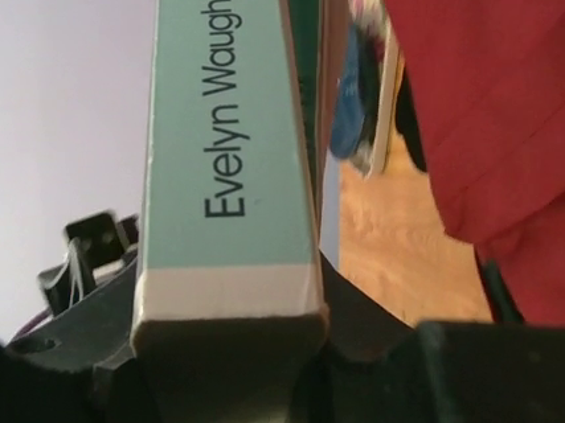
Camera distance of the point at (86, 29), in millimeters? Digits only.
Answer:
740
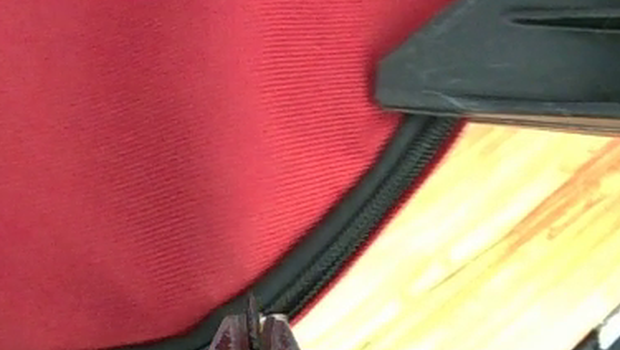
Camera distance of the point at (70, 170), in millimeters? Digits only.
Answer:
173
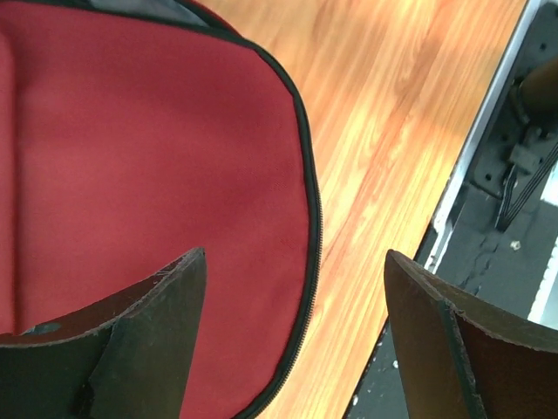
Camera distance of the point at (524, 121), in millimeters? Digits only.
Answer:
322
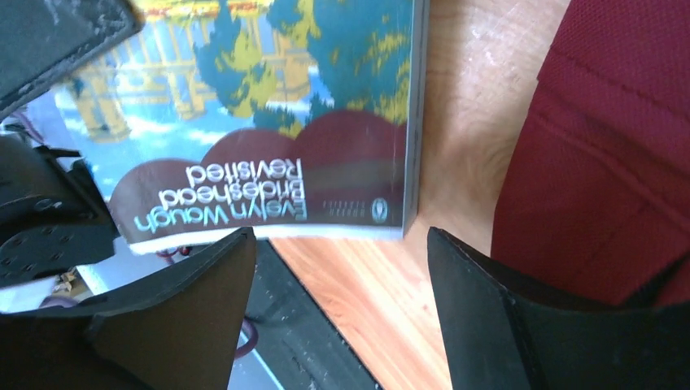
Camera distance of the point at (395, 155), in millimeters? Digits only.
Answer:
140
